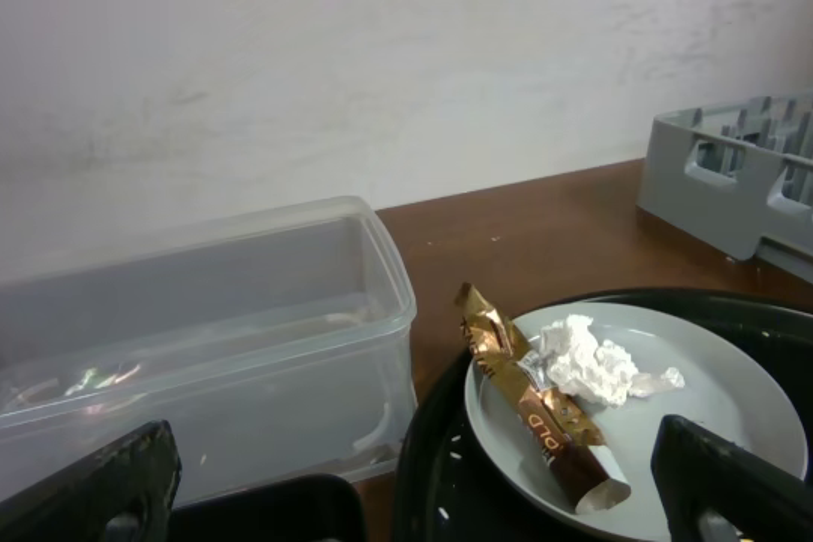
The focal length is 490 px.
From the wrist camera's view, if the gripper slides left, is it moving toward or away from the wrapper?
Away from

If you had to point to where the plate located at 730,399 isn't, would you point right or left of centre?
Left

